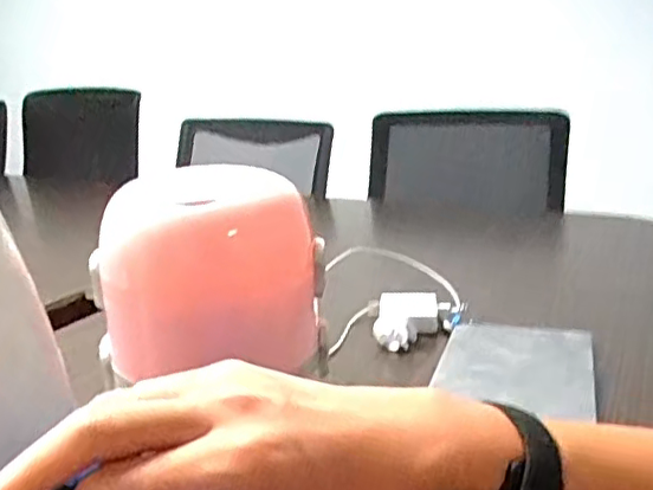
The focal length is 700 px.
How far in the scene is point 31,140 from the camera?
2.047 metres

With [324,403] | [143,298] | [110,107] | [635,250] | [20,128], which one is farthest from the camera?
[20,128]

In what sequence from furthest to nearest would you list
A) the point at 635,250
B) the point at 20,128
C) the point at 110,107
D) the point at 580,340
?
the point at 20,128 > the point at 110,107 > the point at 635,250 > the point at 580,340

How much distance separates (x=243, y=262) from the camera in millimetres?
515

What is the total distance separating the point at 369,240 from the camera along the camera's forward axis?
1.605 m

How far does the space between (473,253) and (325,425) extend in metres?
1.259

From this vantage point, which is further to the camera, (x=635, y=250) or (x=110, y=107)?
(x=110, y=107)

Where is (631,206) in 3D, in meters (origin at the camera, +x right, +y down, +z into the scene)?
(0.828, -0.105, 1.895)

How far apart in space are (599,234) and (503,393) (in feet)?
2.575

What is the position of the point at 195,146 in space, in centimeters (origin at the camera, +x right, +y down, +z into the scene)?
(-34.0, -25.7, 181.2)

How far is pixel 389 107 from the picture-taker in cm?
165.1

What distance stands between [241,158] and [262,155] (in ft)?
0.206

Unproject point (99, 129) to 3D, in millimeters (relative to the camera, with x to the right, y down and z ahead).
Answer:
(-616, -314, 1896)

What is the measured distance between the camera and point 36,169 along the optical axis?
6.759 ft

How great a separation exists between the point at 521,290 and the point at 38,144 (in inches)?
55.90

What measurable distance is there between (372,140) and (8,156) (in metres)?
1.119

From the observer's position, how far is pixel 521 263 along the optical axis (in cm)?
147.1

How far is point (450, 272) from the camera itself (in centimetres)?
159.5

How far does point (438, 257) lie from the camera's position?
5.107 ft

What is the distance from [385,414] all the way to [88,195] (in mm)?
1858

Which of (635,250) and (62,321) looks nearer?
(62,321)

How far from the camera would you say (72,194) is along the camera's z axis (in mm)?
2032

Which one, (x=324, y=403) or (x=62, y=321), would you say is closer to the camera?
(x=324, y=403)
